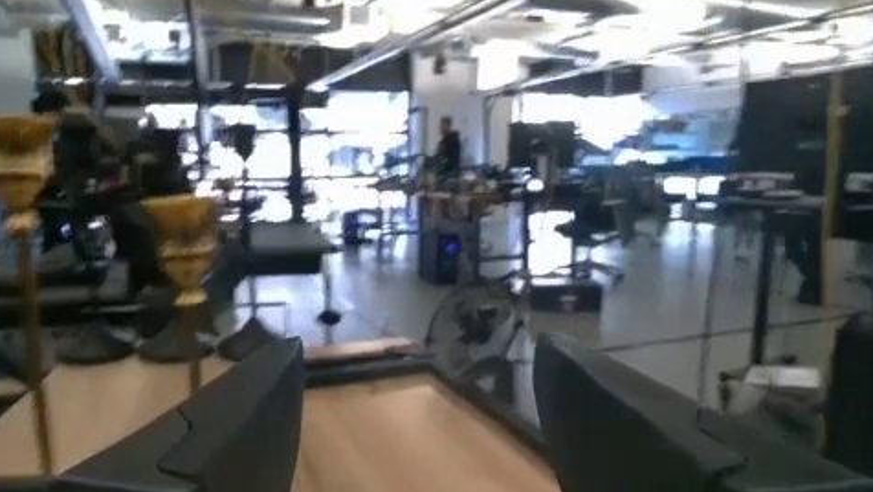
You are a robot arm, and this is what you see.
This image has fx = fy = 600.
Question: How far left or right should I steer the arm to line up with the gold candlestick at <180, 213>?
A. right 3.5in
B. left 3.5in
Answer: B.

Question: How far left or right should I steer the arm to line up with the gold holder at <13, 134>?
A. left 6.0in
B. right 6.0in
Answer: A.

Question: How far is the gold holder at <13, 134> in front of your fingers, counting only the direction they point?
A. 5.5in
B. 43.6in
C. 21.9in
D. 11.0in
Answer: A.

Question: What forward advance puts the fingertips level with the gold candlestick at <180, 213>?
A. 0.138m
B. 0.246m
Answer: A.

